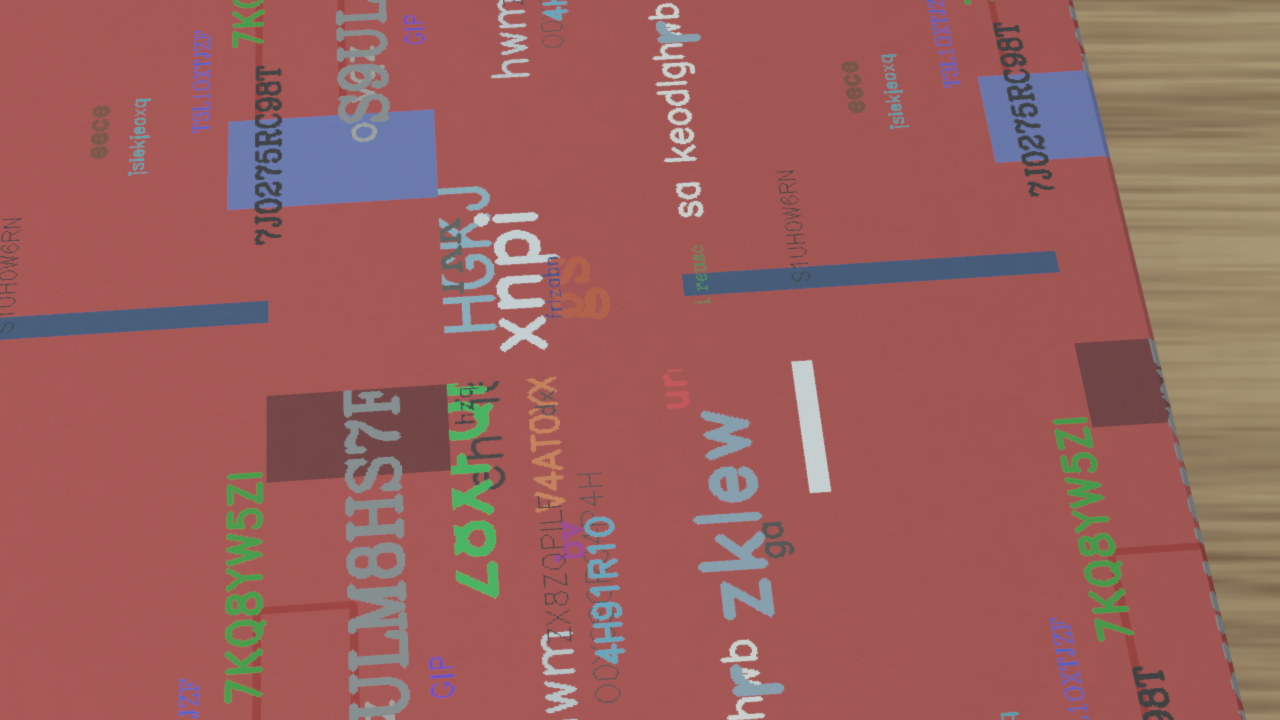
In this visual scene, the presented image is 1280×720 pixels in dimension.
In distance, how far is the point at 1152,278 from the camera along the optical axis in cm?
40.8

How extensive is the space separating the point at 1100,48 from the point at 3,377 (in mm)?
197

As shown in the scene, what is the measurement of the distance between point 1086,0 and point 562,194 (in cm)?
13.5

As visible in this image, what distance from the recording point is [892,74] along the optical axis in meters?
0.36

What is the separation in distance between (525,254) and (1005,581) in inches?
2.98

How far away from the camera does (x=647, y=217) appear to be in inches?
13.50

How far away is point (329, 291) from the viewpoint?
1.102 ft

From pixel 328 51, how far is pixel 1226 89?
15.6 centimetres

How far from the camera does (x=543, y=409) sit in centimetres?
32.5

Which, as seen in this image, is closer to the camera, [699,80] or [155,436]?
[155,436]

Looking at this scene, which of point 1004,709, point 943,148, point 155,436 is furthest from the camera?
point 943,148

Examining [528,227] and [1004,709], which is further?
[528,227]

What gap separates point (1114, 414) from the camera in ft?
1.07

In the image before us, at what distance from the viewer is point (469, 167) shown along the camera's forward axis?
348 millimetres

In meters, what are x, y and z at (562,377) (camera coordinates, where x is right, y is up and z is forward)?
(-0.010, -0.002, 0.328)

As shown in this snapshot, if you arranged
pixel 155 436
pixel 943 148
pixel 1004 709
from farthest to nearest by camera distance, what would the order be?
pixel 943 148 > pixel 155 436 > pixel 1004 709

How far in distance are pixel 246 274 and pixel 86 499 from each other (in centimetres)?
3.8

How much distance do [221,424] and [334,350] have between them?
17 millimetres

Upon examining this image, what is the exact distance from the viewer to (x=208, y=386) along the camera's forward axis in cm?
32.7

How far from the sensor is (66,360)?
329 mm

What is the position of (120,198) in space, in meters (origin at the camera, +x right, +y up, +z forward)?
(-0.068, 0.021, 0.345)

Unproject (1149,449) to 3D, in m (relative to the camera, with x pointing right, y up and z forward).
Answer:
(0.062, -0.011, 0.322)
